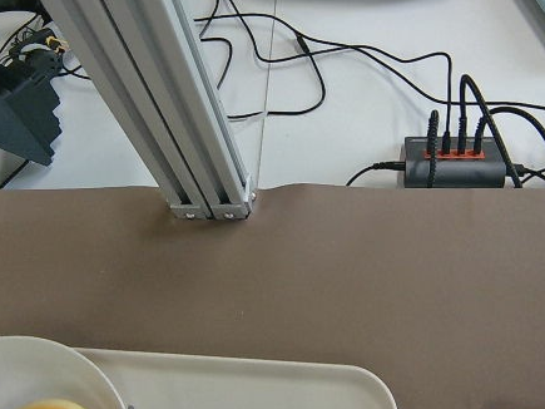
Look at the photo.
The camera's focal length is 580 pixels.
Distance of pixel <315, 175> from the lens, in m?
About 0.61 meters
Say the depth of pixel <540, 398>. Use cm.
About 39 centimeters
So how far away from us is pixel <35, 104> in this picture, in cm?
About 62 centimeters
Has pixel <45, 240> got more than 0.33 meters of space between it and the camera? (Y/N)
Y
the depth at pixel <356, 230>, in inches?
About 18 inches
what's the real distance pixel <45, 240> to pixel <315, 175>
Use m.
About 0.27 meters
